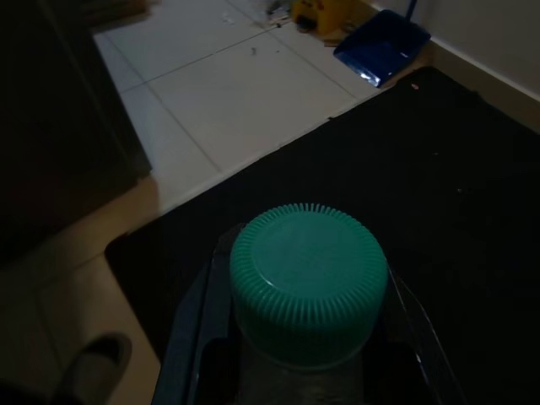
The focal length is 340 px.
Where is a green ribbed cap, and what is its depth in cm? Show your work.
Position in the image: (310, 273)
Endpoints: (231, 286), (385, 286)
Apparent span = 385 - 231 = 154 px
True span ≈ 2.9 cm
Depth = focal length × true span / apparent span = 340 × 2.9 / 154 = 6.4 cm
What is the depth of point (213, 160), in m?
1.09
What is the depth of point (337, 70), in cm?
134.3
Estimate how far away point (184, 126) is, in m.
1.17
